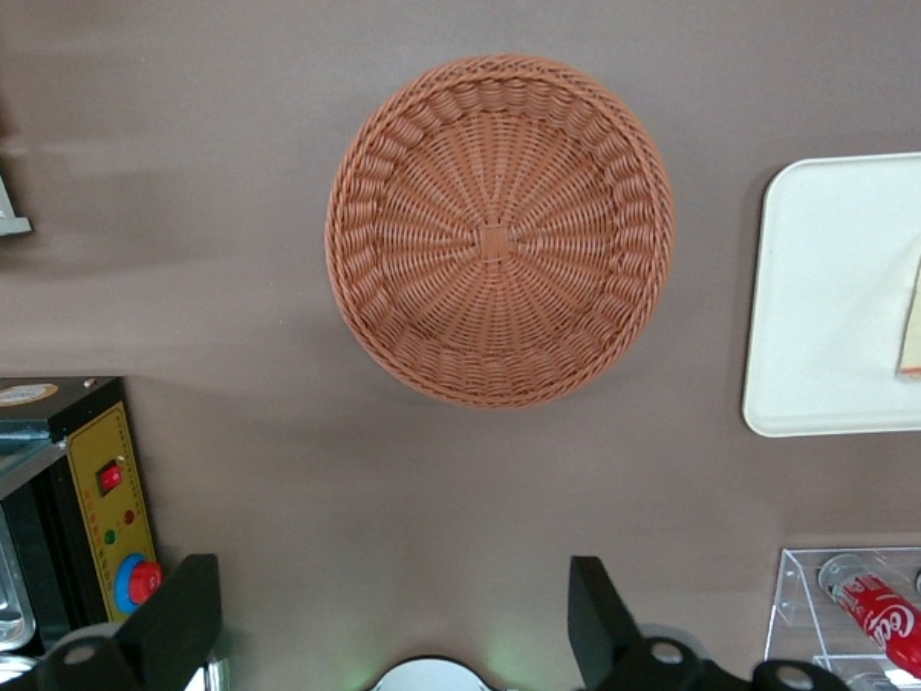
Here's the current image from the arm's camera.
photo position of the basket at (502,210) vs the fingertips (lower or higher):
higher
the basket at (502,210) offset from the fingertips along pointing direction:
396 millimeters
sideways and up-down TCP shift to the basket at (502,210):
right by 68 millimeters; up by 137 millimeters
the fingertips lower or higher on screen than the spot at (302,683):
higher
